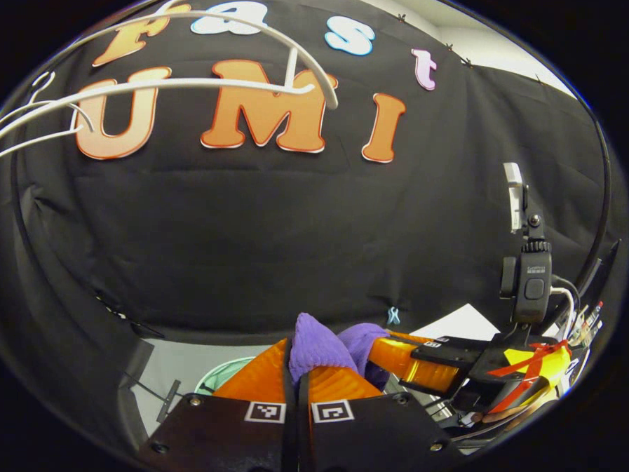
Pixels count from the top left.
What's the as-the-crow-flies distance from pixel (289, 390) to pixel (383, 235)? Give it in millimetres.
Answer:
~810 mm
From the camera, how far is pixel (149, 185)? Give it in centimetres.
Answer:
~49 cm
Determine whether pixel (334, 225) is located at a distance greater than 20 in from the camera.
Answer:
Yes
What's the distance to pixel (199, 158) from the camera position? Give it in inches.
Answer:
~20 in
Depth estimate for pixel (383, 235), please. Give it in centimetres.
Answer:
~83 cm
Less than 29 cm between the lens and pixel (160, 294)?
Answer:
No
